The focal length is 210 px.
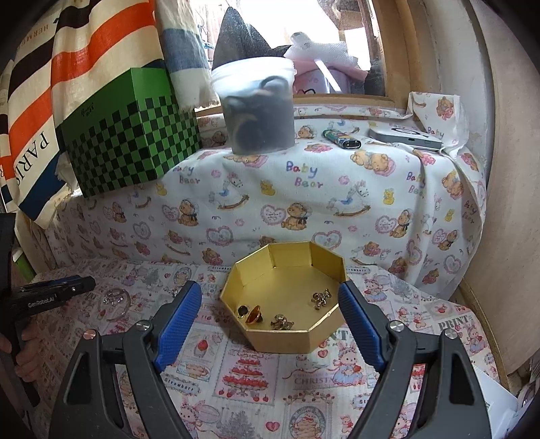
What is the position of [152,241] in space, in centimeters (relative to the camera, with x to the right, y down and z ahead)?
(-18.2, 2.1, 28.1)

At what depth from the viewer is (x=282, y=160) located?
19.4 cm

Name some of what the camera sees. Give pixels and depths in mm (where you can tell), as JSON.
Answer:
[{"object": "gold octagonal box", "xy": [305, 337], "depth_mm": 143}, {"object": "lighter", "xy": [343, 139], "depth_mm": 198}, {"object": "green checkered box", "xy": [134, 134], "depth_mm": 168}, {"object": "wooden wall", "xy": [499, 236]}, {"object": "plastic tub", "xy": [258, 108], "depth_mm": 184}]

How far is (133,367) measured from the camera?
0.045 metres

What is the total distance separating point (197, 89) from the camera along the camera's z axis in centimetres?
20.3

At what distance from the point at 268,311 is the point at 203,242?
12.6 cm

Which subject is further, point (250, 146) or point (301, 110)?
point (301, 110)

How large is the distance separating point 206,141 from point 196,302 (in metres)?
0.271

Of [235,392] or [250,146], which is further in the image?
[250,146]

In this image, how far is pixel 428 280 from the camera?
0.255 m

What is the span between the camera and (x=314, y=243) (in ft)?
0.760

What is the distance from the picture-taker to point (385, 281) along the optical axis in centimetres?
22.4

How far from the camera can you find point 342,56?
262mm

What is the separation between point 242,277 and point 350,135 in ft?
0.713

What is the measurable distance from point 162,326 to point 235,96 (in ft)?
0.672

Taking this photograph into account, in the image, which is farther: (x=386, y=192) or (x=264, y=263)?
(x=264, y=263)

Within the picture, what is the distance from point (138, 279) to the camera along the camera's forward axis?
0.267 metres

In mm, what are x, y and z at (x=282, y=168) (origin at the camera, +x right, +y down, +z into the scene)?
(12, -57, 196)
